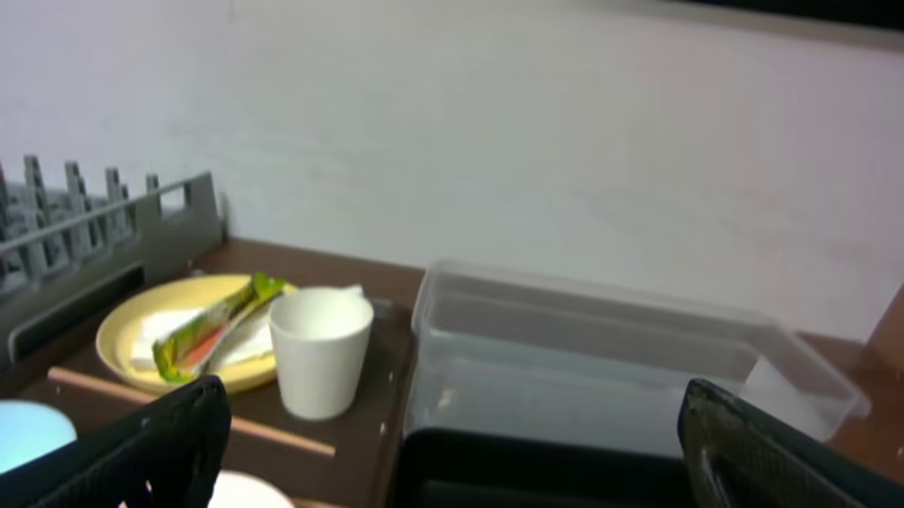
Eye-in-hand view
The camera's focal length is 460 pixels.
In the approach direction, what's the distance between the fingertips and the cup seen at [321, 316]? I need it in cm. about 24.8 centimeters
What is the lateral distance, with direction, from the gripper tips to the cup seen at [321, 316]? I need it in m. 0.106 meters to the left
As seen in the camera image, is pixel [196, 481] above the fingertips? no
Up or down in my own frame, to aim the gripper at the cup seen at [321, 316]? down
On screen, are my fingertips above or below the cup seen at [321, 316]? below
